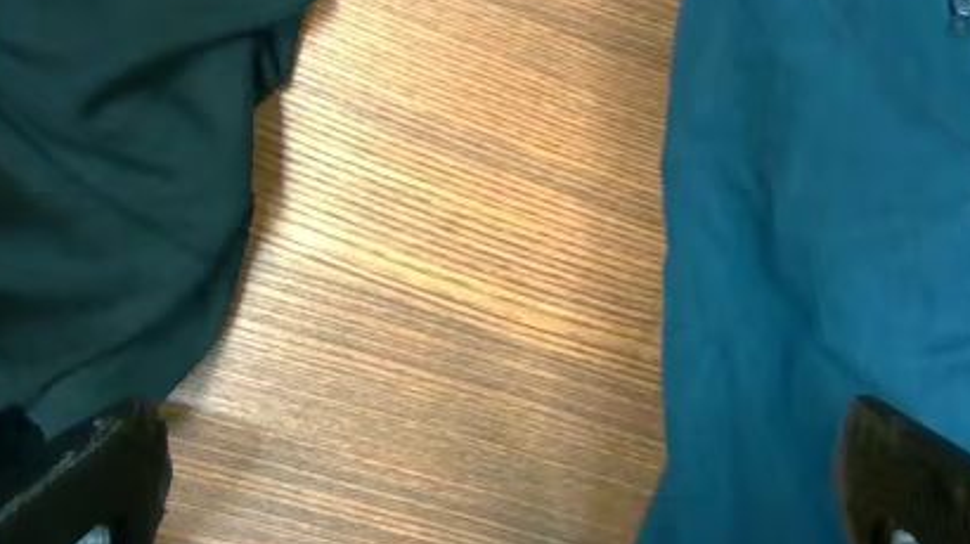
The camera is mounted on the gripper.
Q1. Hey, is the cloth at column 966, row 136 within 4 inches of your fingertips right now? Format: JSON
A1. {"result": false}

